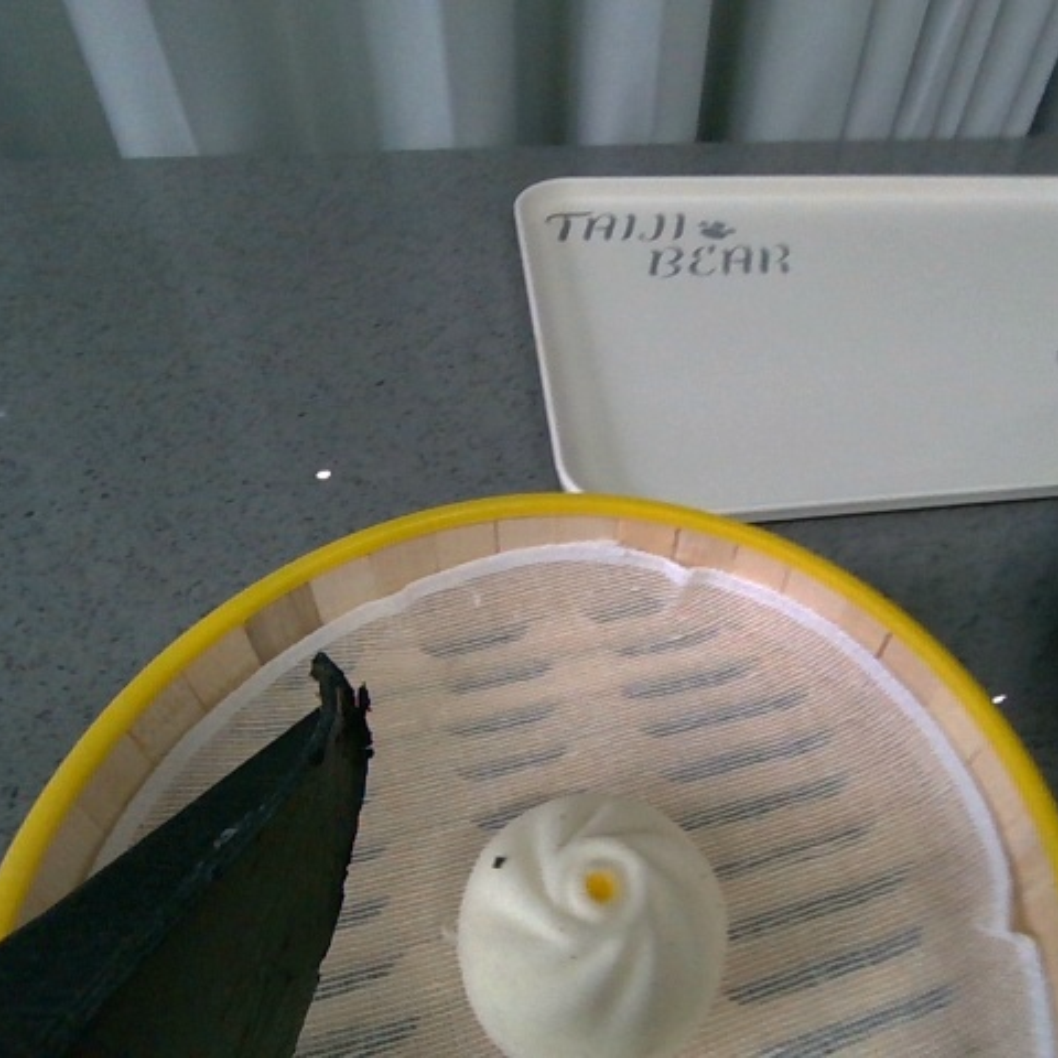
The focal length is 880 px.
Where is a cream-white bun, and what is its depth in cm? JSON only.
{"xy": [591, 926], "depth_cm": 16.8}
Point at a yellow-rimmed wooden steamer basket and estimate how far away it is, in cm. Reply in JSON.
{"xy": [547, 649], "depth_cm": 24.7}
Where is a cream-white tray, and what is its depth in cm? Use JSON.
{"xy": [768, 347], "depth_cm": 42.1}
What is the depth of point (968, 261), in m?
0.497
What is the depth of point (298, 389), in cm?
36.8
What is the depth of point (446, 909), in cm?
20.1
